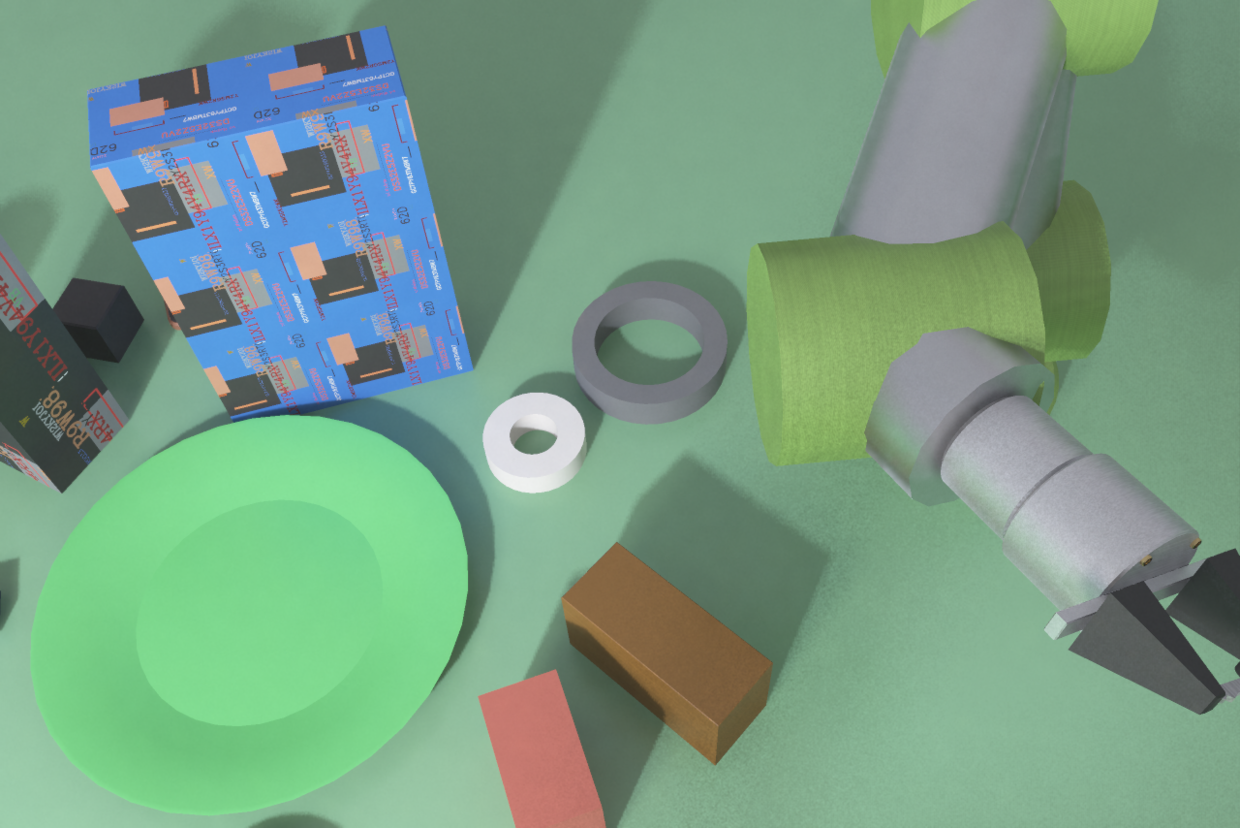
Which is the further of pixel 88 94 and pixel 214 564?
pixel 214 564

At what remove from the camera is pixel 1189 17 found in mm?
1007

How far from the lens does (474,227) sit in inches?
35.54

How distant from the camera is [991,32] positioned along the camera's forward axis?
0.56 meters

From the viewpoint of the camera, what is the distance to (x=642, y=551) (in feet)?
2.42

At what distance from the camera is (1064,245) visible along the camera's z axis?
647mm

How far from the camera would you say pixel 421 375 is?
2.661 feet

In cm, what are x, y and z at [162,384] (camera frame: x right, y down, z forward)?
(-32.6, -2.1, 82.9)

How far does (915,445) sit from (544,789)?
25.6cm

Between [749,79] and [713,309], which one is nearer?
[713,309]

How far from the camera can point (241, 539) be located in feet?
2.46

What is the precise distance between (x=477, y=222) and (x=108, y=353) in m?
0.28

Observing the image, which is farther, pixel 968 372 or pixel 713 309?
pixel 713 309

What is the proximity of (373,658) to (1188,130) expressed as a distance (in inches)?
29.29

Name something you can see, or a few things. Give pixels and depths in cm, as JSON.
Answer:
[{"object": "box", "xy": [286, 222], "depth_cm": 66.7}]

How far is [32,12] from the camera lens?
1.08m

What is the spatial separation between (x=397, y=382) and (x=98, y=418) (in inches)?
7.85

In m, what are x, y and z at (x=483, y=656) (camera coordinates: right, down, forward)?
(-0.082, 0.146, 0.701)
